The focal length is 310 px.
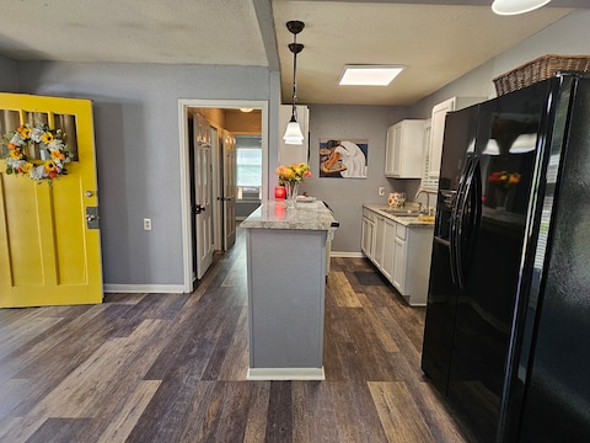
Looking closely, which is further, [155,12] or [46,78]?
[46,78]

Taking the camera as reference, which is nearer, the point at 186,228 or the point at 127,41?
the point at 127,41

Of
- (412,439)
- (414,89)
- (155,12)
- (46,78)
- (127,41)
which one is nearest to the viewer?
(412,439)

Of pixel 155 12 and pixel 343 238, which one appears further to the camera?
pixel 343 238

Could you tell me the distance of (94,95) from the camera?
3.22 metres

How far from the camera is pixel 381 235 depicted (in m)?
4.13

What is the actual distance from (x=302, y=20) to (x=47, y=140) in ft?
8.18

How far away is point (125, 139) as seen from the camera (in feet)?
10.8

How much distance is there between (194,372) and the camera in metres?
2.19

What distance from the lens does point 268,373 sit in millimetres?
2131

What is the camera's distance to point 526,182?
4.18 feet

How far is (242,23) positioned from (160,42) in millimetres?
845

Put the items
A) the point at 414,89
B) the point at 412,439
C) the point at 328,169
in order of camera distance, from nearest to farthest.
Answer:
the point at 412,439 → the point at 414,89 → the point at 328,169

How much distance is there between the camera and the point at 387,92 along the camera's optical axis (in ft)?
13.6

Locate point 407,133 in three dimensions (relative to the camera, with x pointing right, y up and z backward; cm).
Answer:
(150, 118, -418)

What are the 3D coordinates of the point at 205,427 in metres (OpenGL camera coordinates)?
(-0.49, -1.14, -1.73)

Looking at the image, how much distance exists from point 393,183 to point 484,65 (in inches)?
91.8

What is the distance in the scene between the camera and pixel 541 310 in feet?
4.19

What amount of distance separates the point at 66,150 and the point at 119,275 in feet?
4.59

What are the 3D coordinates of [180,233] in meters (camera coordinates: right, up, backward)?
(-1.28, -0.13, -3.46)

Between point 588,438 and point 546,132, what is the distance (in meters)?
1.31

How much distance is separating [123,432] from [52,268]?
7.16 ft

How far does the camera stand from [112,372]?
2.16 metres
